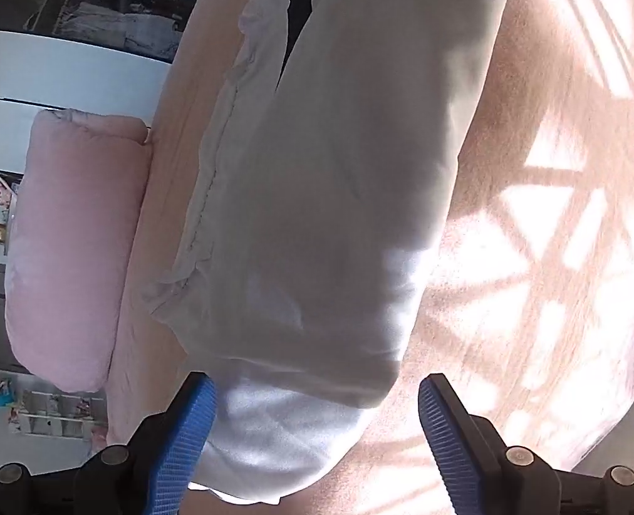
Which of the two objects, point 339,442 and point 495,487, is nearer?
point 495,487

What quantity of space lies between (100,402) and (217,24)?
269.1cm

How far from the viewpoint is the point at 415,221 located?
0.110 metres

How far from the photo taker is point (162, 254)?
0.540 metres

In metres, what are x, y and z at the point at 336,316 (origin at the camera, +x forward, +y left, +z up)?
(0.125, -0.006, -0.019)

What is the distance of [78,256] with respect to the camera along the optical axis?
0.879m

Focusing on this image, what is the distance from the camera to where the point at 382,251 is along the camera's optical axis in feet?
0.376

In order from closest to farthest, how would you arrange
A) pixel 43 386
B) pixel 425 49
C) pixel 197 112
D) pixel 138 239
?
1. pixel 425 49
2. pixel 197 112
3. pixel 138 239
4. pixel 43 386

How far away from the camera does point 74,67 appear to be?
1635 millimetres

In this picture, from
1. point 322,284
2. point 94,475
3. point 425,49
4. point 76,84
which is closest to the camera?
point 94,475

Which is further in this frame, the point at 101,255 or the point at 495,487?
the point at 101,255

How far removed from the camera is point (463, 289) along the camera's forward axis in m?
0.138

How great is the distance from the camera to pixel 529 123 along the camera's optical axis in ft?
0.422

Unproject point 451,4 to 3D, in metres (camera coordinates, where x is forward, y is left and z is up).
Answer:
(0.096, -0.042, 0.079)

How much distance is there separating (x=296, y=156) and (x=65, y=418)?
2.827 meters

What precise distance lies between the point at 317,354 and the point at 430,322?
0.043 m

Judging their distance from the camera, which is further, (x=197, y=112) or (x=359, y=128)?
(x=197, y=112)

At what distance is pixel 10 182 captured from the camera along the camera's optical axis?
5.666 feet

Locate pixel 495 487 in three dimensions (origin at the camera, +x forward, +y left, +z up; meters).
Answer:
(0.062, -0.037, -0.046)

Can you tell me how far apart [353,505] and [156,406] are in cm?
37.2

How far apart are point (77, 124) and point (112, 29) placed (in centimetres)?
127.8

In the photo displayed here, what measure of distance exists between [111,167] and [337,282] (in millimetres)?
958

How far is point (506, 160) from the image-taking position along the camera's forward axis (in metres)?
0.130
